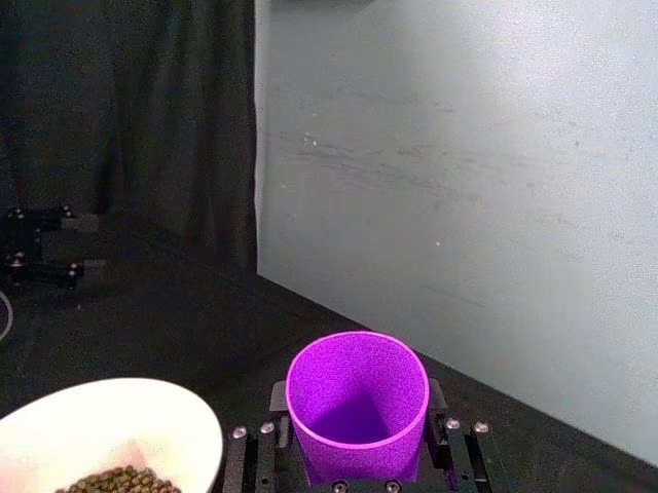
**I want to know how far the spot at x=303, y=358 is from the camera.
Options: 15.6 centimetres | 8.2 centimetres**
15.6 centimetres

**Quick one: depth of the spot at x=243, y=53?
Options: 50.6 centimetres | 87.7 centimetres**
87.7 centimetres

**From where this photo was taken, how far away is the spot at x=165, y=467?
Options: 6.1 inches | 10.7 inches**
10.7 inches

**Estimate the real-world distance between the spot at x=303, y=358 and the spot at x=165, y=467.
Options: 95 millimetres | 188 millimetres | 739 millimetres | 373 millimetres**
188 millimetres

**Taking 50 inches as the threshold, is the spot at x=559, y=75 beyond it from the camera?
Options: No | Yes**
No

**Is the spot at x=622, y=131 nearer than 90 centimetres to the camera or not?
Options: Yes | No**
Yes

